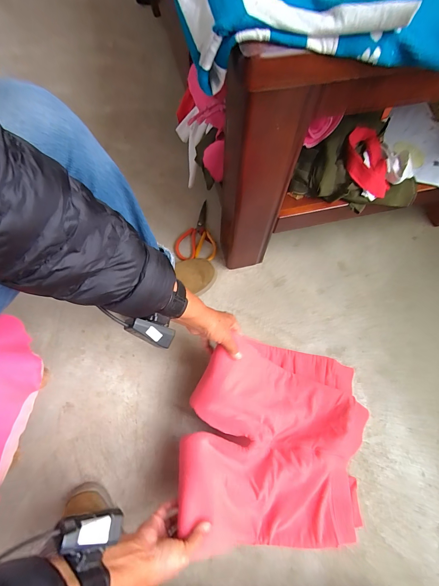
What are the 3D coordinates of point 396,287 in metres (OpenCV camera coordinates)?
(0.463, -0.013, 0.718)

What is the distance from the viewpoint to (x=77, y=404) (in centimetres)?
59.5

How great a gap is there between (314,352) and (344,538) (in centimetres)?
34.3

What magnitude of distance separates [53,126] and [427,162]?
0.75 metres

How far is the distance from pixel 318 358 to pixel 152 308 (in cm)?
43.7

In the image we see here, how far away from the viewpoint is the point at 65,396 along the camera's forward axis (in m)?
0.60

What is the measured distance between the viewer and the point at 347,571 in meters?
0.50

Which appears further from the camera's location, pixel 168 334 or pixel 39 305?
pixel 39 305

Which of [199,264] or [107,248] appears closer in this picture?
[107,248]

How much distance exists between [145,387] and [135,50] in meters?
1.24

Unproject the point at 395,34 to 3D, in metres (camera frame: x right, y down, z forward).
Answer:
(0.175, -0.255, 0.277)

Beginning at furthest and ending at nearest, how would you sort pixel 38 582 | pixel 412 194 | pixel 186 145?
1. pixel 186 145
2. pixel 412 194
3. pixel 38 582

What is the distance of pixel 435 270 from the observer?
2.484 ft

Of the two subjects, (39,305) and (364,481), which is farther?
(39,305)

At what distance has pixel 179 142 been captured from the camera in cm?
82.1

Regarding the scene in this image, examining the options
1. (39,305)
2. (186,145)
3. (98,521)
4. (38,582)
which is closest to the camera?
(38,582)

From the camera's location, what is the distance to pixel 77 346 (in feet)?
2.12

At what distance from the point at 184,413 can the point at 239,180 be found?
48.2 cm

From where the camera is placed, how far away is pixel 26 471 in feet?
1.74

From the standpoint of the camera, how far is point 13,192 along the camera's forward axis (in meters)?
0.20

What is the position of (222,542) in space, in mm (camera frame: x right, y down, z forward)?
(4, 401, 434)

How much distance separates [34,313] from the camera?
0.67m

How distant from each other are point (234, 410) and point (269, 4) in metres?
0.54
